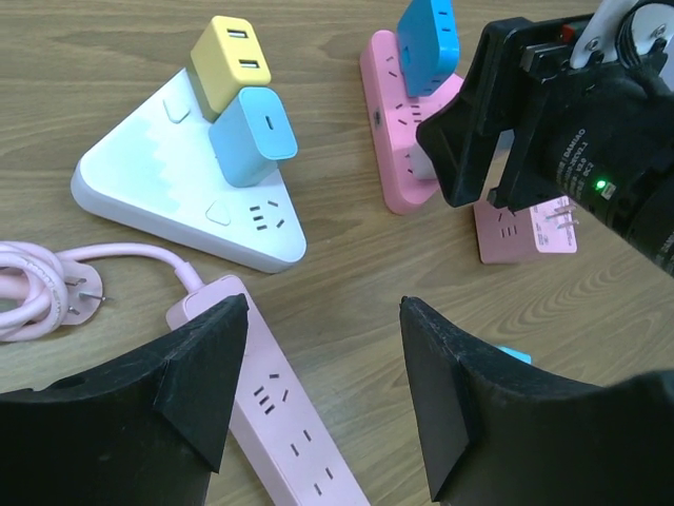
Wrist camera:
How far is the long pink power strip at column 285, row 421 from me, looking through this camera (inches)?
About 9.5 inches from the camera.

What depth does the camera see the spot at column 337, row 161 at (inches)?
Roughly 13.0 inches.

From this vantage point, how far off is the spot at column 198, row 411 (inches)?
Somewhere near 4.1 inches.

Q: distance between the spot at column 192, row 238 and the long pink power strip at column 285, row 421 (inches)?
Estimated: 4.7 inches.

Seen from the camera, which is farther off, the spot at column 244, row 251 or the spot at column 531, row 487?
That would be the spot at column 244, row 251.

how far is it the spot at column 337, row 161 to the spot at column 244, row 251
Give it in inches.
Estimated: 4.8 inches.

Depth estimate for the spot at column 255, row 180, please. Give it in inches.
Close to 9.7 inches.

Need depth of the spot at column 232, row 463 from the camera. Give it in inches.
Close to 10.0 inches.

